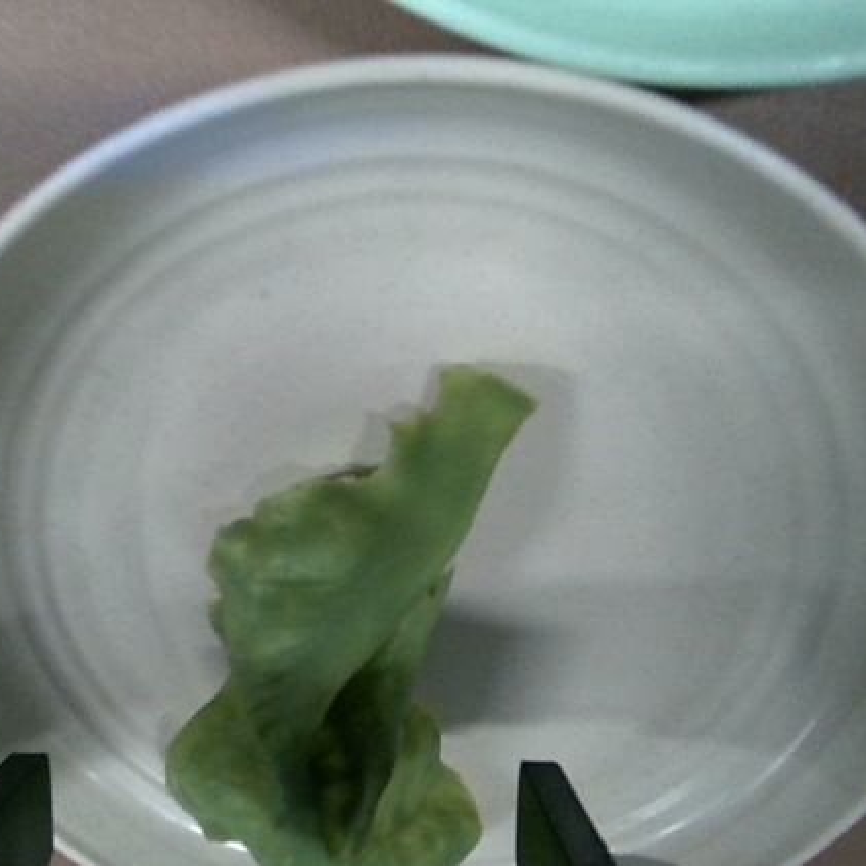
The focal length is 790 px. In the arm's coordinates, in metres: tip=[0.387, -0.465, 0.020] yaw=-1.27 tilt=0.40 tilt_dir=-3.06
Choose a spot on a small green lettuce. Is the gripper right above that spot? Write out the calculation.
Small green lettuce: pixel (309, 764)
Spot straight below the gripper: (285, 798)
Offset right in the image: about 0.006 m
Offset up in the image: about 0.017 m
Image right, in the arm's axes = (cos(yaw), sin(yaw)) = (cos(-1.27), sin(-1.27)) = (0.296, -0.955)
Image up, in the arm's axes = (-sin(yaw), cos(yaw)) = (0.955, 0.296)
Move = offset right * image right + offset up * image up = 0.006 * (0.296, -0.955) + 0.017 * (0.955, 0.296) = (0.018, -0.001) m
New position = tip + move = (0.387, -0.465) + (0.018, -0.001) = (0.405, -0.466) m
Distance to move = sqrt(0.018^2 + (-0.001)^2) = 0.018 m
Lined up (within 0.02 m)? 0.018 < 0.02, so yes
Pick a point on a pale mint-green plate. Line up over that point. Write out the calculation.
Pale mint-green plate: pixel (662, 41)
Spot straight below the gripper: (285, 798)
Offset right in the image: about 0.054 m
Offset up in the image: about 0.135 m
Image right, in the arm's axes = (cos(yaw), sin(yaw)) = (cos(-1.27), sin(-1.27)) = (0.296, -0.955)
Image up, in the arm's axes = (-sin(yaw), cos(yaw)) = (0.955, 0.296)
Move = offset right * image right + offset up * image up = 0.054 * (0.296, -0.955) + 0.135 * (0.955, 0.296) = (0.145, -0.012) m
New position = tip + move = (0.387, -0.465) + (0.145, -0.012) = (0.532, -0.477) m
Distance to move = sqrt(0.145^2 + (-0.012)^2) = 0.145 m
Already lined up (within 0.02 m)? 0.145 >= 0.02, so no
